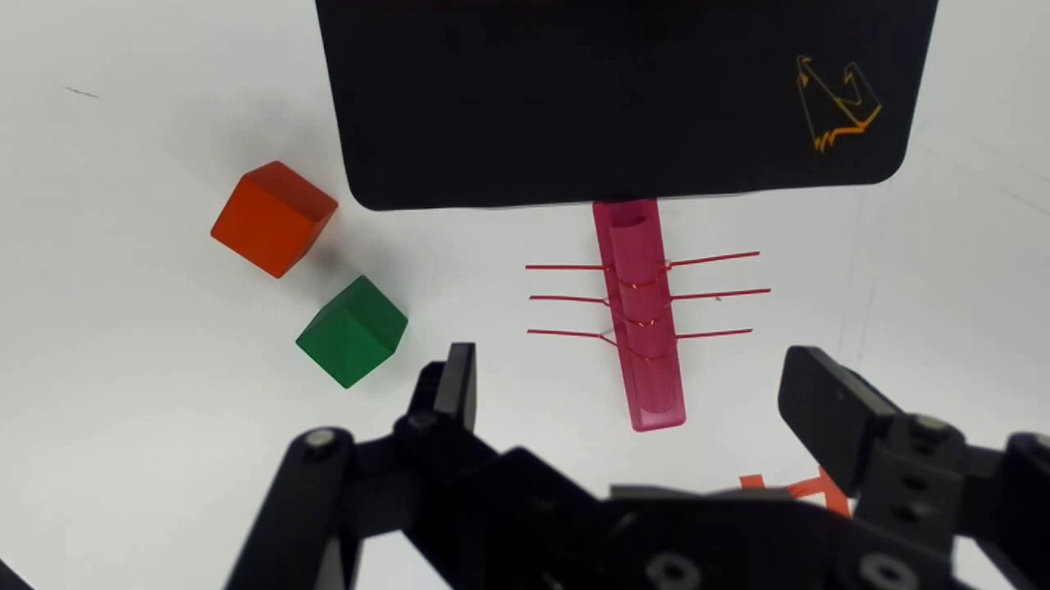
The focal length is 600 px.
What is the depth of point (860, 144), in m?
0.391
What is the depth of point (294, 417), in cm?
49.0
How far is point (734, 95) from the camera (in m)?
0.377
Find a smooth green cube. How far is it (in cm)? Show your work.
Position in the image: (351, 334)
Edge pixels: (321, 366), (388, 299)
Size in the image = sqrt((388 - 321)^2 + (366 - 299)^2) = 95 px
True size: about 6.5 cm
Depth = focal length * true size / size in the image = 600 * 6.5 / 95 = 41.1 cm
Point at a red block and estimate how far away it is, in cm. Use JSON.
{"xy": [279, 210], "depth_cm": 36.4}
